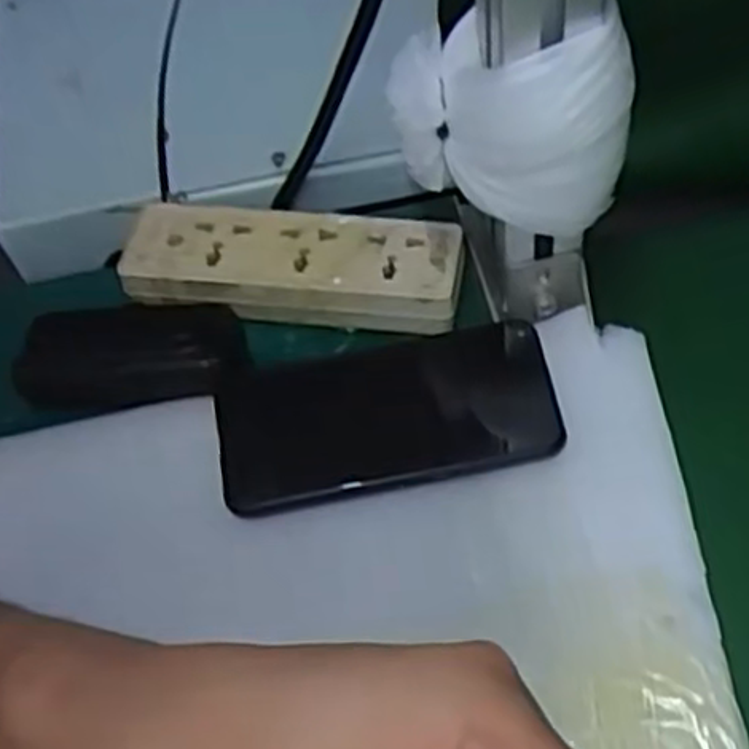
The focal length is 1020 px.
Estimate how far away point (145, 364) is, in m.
0.49
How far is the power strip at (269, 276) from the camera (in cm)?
52.4
